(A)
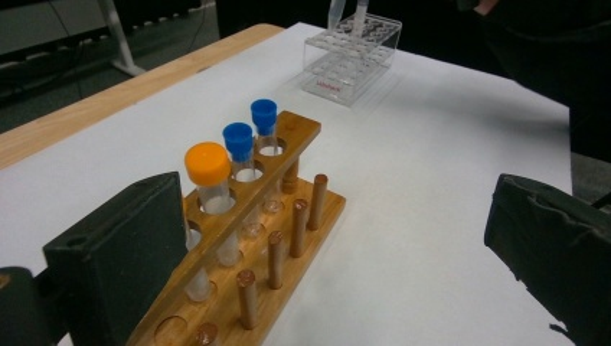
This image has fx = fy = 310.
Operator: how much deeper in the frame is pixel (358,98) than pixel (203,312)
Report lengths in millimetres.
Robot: Approximately 237 mm.
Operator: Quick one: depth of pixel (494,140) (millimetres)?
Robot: Approximately 392 mm.
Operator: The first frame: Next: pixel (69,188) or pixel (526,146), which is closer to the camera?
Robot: Pixel (69,188).
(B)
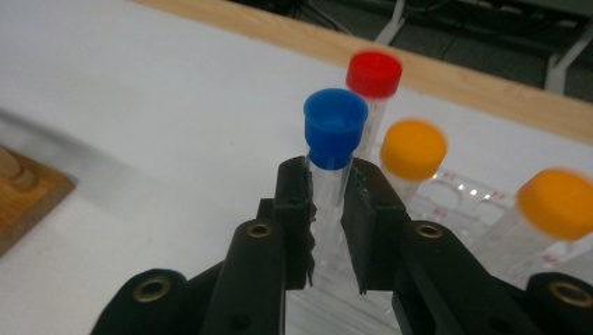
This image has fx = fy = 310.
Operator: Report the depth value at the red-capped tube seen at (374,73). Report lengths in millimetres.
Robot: Approximately 115 mm.
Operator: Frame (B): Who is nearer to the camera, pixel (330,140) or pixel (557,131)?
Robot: Pixel (330,140).
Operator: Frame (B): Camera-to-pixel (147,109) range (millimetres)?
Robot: Approximately 282 mm.
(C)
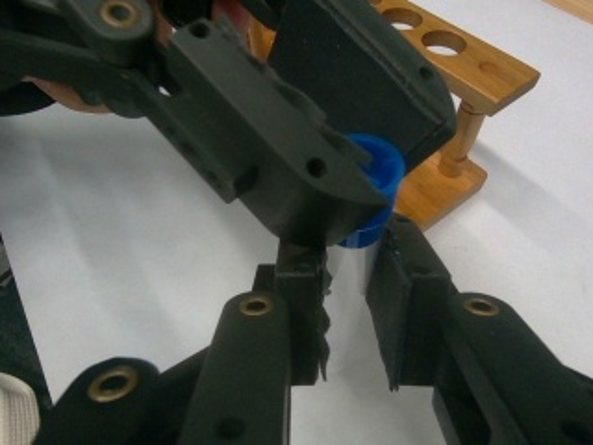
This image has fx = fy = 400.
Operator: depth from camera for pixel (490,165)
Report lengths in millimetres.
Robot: Approximately 268 mm.
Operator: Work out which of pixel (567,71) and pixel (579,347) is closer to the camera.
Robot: Pixel (579,347).
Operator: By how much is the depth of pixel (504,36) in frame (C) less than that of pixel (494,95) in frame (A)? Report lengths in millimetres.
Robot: 119 mm.
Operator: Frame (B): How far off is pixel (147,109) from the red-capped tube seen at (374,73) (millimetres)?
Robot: Approximately 237 mm.
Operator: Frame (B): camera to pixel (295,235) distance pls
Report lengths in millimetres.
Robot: Approximately 77 mm.
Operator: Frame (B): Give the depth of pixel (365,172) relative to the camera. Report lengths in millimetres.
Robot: Approximately 93 mm.
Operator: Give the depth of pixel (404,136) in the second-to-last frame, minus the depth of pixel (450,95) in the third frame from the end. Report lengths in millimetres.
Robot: -365 mm.
